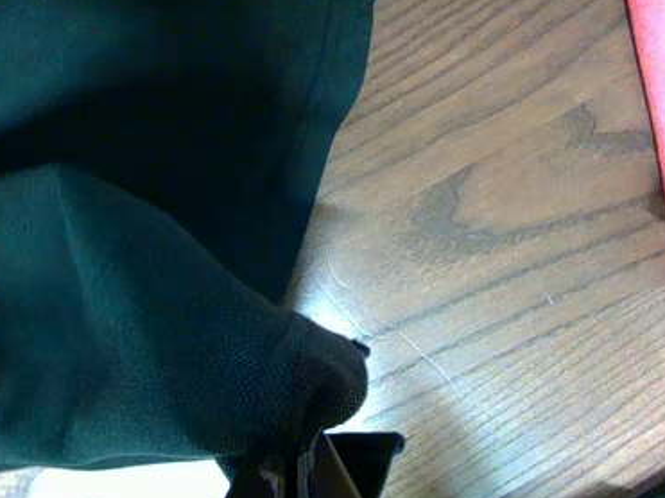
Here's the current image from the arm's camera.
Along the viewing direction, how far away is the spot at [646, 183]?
Looks like 27.6 centimeters.
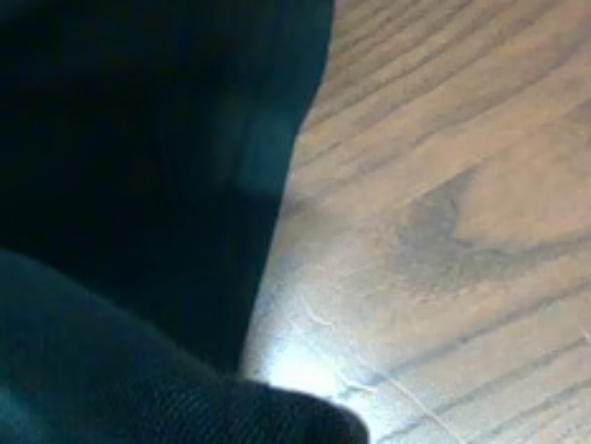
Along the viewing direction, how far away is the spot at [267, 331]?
Looks like 28.9 centimeters.
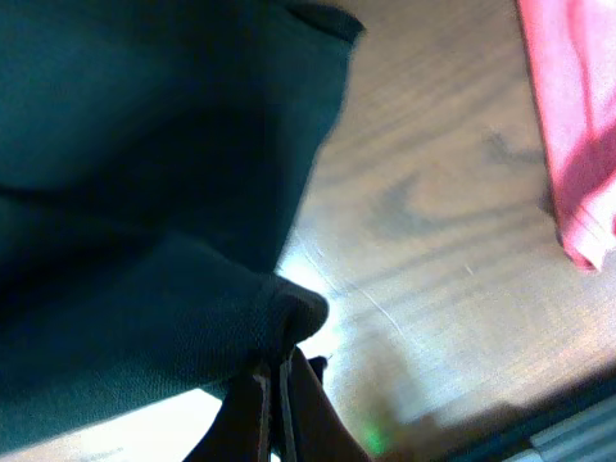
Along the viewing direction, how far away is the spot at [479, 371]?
Looks like 30.6 centimeters.
